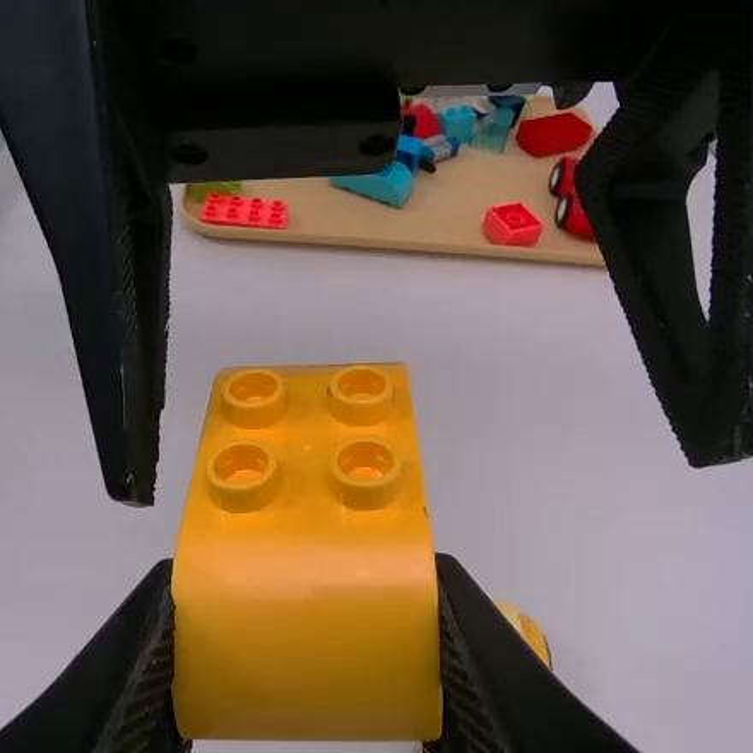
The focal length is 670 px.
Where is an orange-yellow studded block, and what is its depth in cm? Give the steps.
Pixel: (307, 582)
Opposite edges: (176, 556), (431, 552)
Size in the image = √((431 − 176)² + (556 − 552)²) = 255 px
True size ≈ 3.1 cm
Depth = focal length × true size / size in the image = 670 × 3.1 / 255 = 8.1 cm
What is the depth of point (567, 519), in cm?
36.2
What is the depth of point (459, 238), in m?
0.52
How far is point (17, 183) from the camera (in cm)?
52.8
